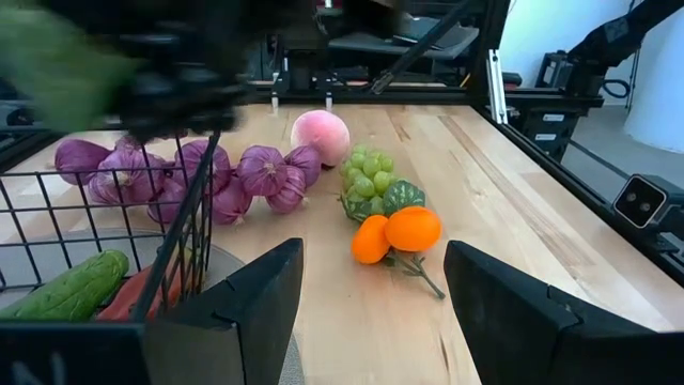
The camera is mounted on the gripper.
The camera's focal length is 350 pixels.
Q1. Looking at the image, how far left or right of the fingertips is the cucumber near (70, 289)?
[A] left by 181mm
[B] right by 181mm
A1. A

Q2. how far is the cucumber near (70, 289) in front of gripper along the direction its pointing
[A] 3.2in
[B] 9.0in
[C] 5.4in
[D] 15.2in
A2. A

